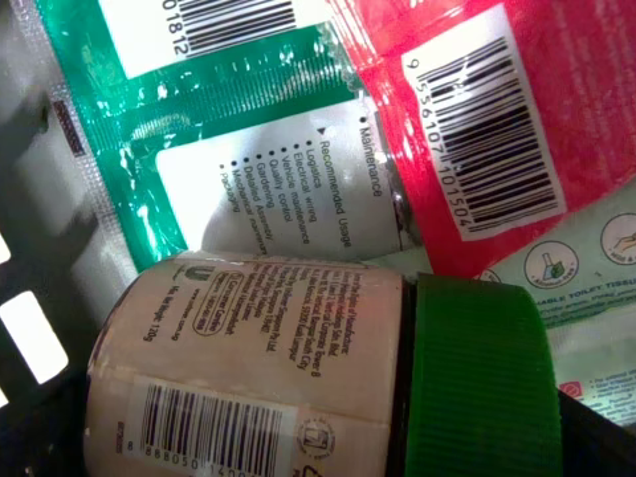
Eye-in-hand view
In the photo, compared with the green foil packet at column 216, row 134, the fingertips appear lower.
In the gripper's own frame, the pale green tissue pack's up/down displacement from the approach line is 2 cm up.
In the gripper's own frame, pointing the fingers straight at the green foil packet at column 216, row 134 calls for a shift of 2 cm to the left and 5 cm up.
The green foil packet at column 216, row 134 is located 7 cm from the end effector's fingertips.
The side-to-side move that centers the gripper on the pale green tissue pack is 9 cm to the right.
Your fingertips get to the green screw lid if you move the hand 3 cm to the right, 2 cm up and 2 cm back.
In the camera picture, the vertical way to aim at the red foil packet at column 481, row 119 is up.
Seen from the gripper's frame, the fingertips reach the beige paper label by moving 0 cm to the left, 2 cm up and 1 cm back.
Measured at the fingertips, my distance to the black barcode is 3 cm.
